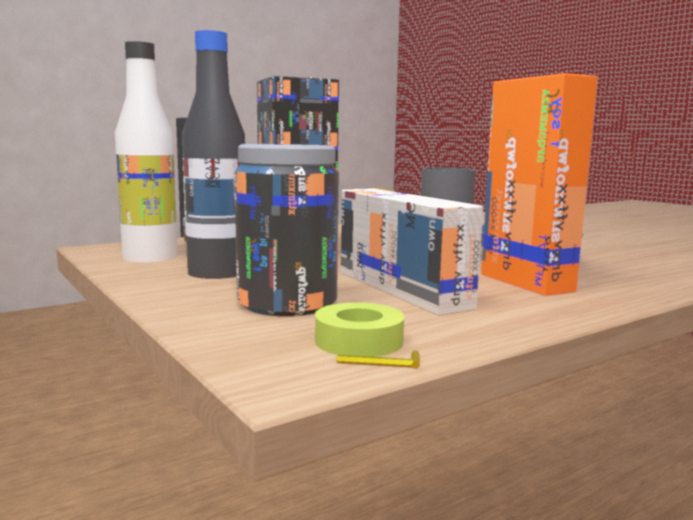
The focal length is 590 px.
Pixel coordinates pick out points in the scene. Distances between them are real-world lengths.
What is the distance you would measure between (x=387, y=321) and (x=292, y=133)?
1.051 feet

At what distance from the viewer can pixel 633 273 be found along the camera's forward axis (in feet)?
2.07

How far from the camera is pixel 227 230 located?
56.9 cm

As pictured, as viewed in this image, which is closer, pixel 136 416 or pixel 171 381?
pixel 171 381

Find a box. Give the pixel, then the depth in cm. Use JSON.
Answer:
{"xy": [538, 181], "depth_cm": 52.8}

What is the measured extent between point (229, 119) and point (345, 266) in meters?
0.18

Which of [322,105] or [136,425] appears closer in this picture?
[322,105]

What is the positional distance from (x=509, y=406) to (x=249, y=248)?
1.65 meters

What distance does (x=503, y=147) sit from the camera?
56.6 cm

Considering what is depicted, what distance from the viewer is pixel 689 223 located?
3.393 feet

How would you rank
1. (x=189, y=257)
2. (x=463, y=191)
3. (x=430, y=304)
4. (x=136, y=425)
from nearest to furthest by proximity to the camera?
(x=430, y=304) < (x=189, y=257) < (x=463, y=191) < (x=136, y=425)

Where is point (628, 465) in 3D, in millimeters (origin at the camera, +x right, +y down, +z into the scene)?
(746, 544, 1564)

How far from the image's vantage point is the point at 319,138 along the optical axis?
652 millimetres

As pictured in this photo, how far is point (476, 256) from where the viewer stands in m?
0.47

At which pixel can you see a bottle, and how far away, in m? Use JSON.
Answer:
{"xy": [145, 164], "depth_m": 0.625}

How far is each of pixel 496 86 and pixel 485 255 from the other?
0.17 metres

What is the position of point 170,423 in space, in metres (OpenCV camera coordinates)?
(-0.523, 0.484, 1.753)

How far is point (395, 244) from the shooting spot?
1.681 ft

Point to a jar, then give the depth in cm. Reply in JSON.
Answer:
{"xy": [286, 228], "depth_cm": 43.8}

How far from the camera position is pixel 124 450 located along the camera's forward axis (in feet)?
5.25
